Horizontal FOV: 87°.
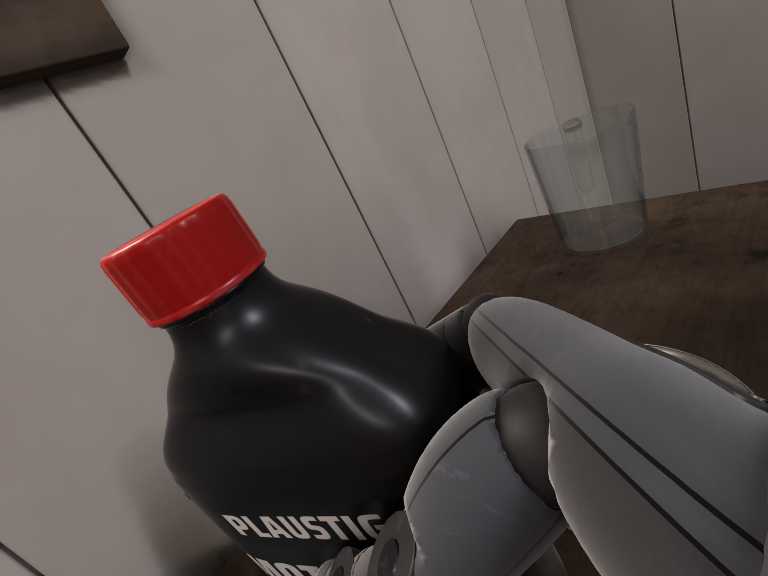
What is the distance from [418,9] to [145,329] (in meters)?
0.551

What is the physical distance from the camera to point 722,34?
32.24 inches

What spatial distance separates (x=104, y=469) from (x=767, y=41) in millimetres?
1232

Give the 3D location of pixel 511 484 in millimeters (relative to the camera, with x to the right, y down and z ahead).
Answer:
(24, 37, 77)

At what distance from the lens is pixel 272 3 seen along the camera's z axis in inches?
16.45

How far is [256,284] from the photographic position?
118 mm

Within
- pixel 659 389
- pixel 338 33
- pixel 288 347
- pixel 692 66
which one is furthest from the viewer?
pixel 692 66

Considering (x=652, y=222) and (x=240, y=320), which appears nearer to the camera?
(x=240, y=320)

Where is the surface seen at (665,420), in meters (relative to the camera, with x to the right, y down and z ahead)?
(0.041, 0.019, 0.059)

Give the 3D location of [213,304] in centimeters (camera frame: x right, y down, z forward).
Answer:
(-4.6, 0.4, 10.9)

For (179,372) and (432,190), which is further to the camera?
(432,190)

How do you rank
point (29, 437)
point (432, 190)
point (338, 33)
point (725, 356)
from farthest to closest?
point (432, 190) > point (338, 33) > point (725, 356) > point (29, 437)

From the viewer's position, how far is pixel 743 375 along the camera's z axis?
0.935 ft

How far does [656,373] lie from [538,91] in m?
0.912

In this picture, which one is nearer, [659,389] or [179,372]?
[659,389]

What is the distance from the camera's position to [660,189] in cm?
104.2

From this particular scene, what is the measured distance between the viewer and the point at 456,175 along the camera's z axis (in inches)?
24.94

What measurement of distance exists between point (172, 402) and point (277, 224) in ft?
1.011

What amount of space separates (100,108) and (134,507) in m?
0.312

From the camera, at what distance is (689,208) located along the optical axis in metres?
0.495

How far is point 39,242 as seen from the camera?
28.6 cm

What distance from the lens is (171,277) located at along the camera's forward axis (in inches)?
4.03

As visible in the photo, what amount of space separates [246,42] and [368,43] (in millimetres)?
173
